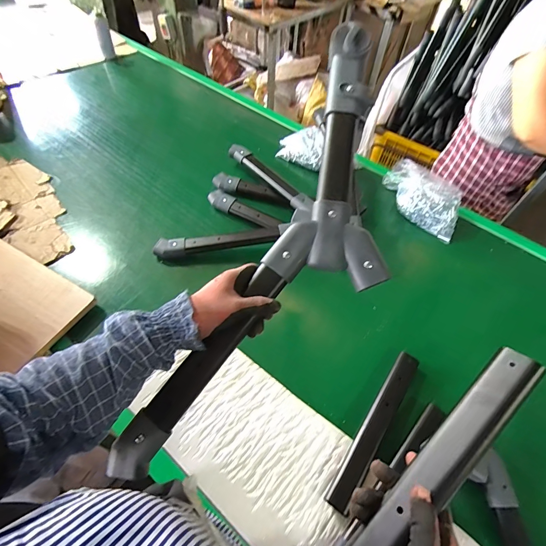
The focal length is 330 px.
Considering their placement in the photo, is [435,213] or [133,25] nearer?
[435,213]

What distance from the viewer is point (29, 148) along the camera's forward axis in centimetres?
116.6

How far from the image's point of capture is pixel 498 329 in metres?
0.805

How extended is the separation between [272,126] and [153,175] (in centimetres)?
51.1

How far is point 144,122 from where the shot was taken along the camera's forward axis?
123.9 centimetres

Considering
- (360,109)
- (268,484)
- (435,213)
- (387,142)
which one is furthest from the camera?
(387,142)

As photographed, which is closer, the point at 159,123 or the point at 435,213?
the point at 435,213

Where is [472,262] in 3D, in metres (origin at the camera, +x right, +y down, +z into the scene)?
(0.558, -0.029, 0.917)

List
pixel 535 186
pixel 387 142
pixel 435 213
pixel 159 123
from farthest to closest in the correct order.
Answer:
pixel 387 142 → pixel 535 186 → pixel 159 123 → pixel 435 213

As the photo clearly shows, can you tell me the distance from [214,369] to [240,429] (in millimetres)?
250

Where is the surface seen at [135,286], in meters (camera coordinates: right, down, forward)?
(-0.336, 0.033, 0.801)

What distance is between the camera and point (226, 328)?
1.406 feet

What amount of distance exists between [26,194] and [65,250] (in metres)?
0.251

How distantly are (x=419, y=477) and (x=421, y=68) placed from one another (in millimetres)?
1804

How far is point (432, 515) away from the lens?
0.305m

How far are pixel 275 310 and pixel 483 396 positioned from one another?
0.252 meters

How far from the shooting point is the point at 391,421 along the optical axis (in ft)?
2.091

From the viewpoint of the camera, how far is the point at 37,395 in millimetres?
334

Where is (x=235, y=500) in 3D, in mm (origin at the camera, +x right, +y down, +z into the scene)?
(-64, 388, 560)

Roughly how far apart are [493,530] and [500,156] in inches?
38.27

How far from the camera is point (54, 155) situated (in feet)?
3.518

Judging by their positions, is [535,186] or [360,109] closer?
[360,109]

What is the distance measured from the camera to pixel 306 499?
56.5 cm
